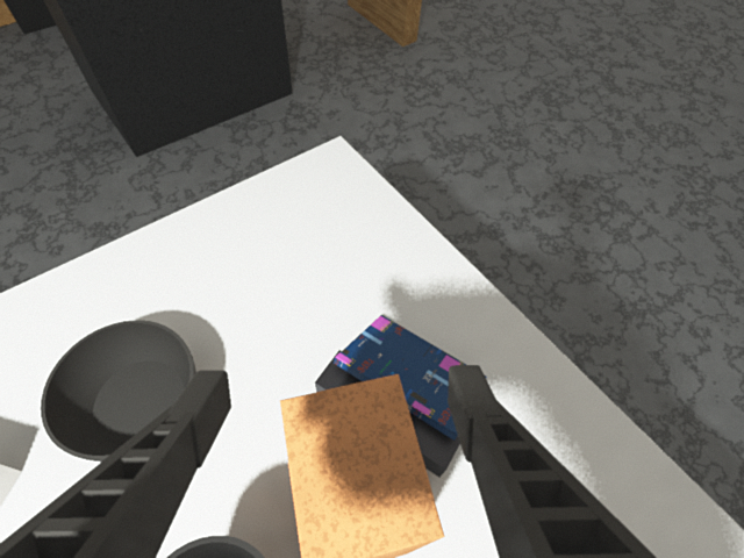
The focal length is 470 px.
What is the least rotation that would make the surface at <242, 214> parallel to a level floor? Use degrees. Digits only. 0
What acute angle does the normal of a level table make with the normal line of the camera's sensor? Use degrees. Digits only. 33
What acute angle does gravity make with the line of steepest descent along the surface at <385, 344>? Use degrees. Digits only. 61
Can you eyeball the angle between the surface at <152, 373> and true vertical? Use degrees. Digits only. 90
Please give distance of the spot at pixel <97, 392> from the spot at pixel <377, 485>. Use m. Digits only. 0.260
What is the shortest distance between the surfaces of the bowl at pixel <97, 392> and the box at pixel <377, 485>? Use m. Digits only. 0.084
